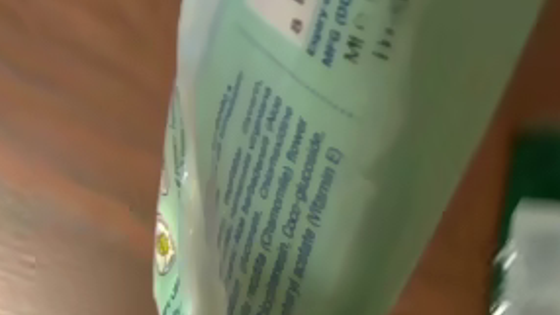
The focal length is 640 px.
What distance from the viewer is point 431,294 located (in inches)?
12.18

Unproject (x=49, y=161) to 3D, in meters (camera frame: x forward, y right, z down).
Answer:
(0.269, -0.097, 0.002)

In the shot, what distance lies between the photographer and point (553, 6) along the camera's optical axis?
0.990 feet

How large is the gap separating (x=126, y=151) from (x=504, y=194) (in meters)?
0.180

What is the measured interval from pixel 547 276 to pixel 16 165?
0.827 ft

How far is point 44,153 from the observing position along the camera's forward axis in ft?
0.881

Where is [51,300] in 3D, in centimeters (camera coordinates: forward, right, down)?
(27.7, -9.9, 6.2)

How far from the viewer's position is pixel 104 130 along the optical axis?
272 millimetres

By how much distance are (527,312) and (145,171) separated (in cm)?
19.7

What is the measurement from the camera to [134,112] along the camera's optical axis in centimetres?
27.3

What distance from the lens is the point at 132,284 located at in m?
0.282

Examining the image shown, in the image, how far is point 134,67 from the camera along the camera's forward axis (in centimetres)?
27.1

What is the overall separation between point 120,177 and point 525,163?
19.1 centimetres

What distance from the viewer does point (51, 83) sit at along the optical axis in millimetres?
265

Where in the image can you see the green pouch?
[343, 98]
